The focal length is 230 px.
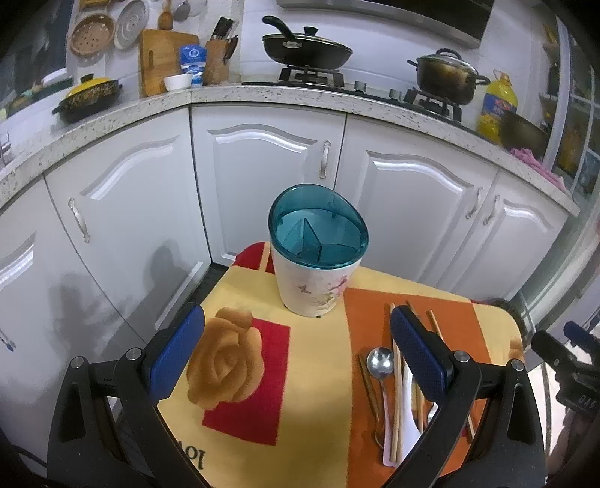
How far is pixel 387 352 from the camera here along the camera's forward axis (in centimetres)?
25.9

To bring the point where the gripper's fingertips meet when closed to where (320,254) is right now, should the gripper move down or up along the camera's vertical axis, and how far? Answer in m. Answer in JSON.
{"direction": "up", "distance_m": 0.024}

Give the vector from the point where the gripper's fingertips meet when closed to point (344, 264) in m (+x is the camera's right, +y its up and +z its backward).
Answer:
(0.050, 0.016, -0.105)

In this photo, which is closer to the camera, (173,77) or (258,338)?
(258,338)

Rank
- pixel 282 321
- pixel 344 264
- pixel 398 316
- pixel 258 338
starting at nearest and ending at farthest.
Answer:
1. pixel 398 316
2. pixel 344 264
3. pixel 258 338
4. pixel 282 321

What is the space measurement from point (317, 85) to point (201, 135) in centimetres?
37.6

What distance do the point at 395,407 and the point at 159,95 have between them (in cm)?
80.3

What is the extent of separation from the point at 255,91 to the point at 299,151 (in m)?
0.20

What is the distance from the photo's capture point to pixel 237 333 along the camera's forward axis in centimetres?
28.4

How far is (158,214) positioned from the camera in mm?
570

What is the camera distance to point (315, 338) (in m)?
0.29

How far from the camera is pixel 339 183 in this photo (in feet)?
1.97

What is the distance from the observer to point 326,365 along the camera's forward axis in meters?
0.26

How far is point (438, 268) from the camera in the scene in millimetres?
682

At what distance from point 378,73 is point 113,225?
1.13m

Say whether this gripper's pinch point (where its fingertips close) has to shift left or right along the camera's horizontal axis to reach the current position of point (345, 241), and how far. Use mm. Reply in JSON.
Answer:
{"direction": "right", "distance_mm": 64}

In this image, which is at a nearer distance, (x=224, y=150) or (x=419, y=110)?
(x=419, y=110)

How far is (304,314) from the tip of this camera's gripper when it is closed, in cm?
19.0

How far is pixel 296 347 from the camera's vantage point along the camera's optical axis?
0.28m

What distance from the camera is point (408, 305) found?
336mm

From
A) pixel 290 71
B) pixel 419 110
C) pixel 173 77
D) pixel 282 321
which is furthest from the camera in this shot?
pixel 290 71

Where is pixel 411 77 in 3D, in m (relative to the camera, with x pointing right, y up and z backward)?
(0.518, 0.755, -0.740)

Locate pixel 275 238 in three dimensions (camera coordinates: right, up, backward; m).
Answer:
(-0.023, 0.008, -0.249)

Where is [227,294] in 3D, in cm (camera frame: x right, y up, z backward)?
(-10.3, -7.3, -33.2)

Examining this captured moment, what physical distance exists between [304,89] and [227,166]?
329 mm

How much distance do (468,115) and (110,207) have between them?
1.36 meters

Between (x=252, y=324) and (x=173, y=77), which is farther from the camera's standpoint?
(x=173, y=77)
